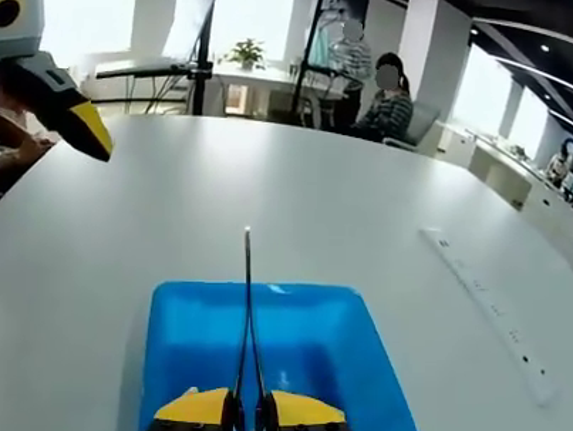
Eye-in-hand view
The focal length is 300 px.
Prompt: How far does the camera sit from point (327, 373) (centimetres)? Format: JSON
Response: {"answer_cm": 17.5}

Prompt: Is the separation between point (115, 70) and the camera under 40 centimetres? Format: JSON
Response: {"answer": false}

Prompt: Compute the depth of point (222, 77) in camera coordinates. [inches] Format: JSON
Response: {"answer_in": 79.7}

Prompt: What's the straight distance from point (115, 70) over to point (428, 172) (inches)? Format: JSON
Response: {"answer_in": 32.6}

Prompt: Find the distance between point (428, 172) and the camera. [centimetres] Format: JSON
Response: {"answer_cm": 71.3}

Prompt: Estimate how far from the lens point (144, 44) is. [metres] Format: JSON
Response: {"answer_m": 3.347}

